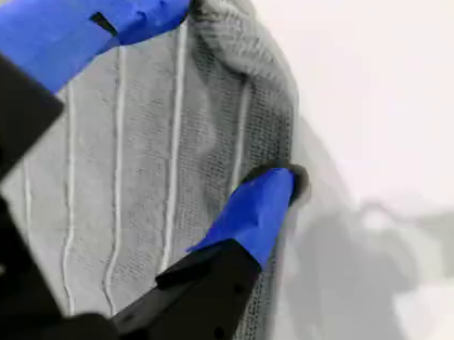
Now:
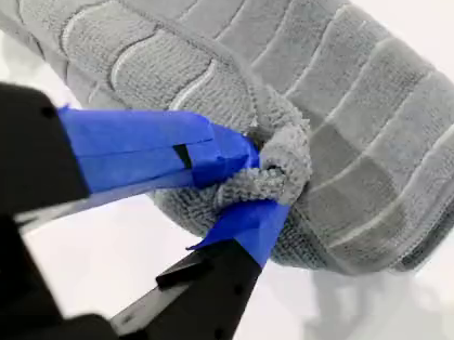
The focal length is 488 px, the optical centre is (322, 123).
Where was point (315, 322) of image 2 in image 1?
out of view
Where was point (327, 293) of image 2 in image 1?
out of view
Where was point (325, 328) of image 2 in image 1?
out of view
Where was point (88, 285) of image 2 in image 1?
out of view
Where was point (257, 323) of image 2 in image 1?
out of view
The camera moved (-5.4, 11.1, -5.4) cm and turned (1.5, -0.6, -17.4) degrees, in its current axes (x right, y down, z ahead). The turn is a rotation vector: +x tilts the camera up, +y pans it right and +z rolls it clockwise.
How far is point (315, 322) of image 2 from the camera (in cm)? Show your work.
Match in image 1: out of view, so can't triangulate
Estimated depth ≈ 23.0 cm
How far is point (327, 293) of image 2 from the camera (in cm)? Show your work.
Match in image 1: out of view, so can't triangulate
Estimated depth ≈ 22.7 cm
